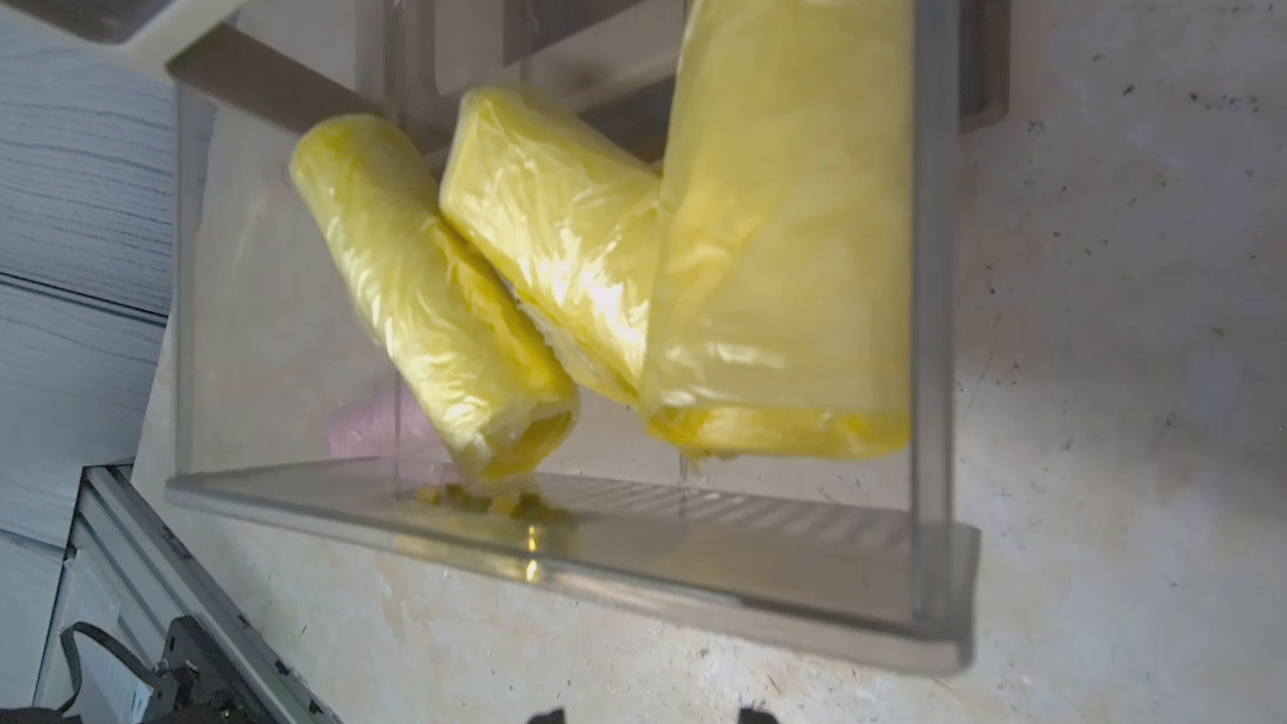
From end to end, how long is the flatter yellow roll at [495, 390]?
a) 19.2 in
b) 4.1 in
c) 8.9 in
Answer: b
